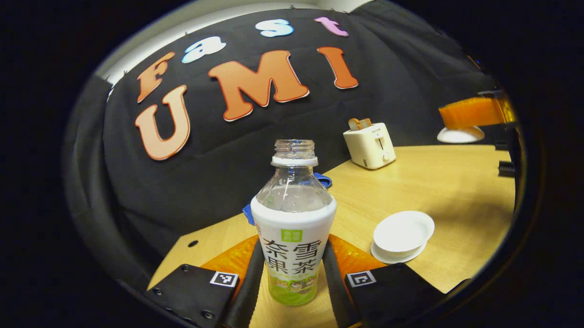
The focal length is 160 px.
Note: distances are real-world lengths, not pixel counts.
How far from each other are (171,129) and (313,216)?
0.642 meters

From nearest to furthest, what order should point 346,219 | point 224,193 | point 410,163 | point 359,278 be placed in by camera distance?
point 359,278, point 346,219, point 410,163, point 224,193

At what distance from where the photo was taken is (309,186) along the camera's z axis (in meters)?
0.090

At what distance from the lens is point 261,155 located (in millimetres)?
570

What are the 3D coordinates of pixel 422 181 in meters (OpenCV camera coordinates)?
(0.336, 0.046, 0.290)

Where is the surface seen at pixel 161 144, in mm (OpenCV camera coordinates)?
(-517, -94, 447)

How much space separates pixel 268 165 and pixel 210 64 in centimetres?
58.5

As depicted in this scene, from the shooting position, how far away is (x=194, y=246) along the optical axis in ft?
1.238

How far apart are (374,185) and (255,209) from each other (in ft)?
1.255

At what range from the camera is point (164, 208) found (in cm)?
47.2

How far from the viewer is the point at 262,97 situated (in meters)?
0.531

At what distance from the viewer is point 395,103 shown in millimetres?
539

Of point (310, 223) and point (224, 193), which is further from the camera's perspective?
point (224, 193)

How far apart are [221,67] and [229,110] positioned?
0.238 metres

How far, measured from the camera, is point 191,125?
0.474m

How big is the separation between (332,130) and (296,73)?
321mm

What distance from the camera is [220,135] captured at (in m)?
0.513

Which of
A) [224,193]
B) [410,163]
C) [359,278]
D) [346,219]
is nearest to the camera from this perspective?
[359,278]

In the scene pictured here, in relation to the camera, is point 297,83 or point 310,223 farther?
point 297,83

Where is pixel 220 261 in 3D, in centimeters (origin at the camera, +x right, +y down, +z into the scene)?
(-4.8, 7.3, 7.4)

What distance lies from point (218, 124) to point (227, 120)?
4.0 cm

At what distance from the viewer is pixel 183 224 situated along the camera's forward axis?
0.507m

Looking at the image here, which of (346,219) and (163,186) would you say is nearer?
(346,219)
